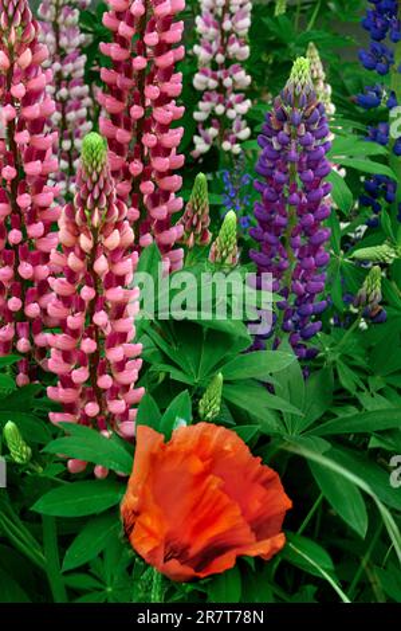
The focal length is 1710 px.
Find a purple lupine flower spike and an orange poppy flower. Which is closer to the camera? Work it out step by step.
Purple lupine flower spike: pixel (295, 208), depth ≈ 153.0 cm
Orange poppy flower: pixel (201, 502), depth ≈ 121.7 cm
Comparison: 121.7 < 153.0
Closer to the camera: orange poppy flower
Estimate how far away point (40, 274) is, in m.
1.437
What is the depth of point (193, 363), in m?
1.414
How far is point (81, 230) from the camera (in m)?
1.283
